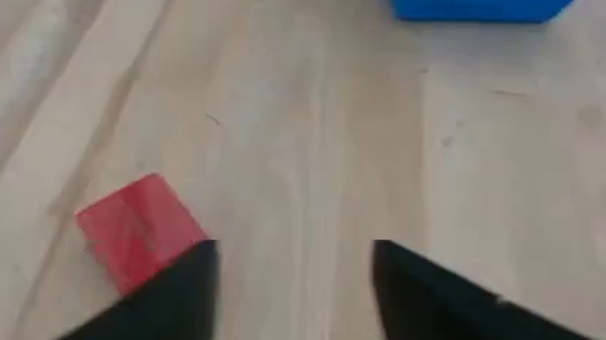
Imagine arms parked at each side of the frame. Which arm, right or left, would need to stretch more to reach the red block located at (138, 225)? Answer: right
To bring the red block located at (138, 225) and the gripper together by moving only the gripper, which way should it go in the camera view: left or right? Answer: left
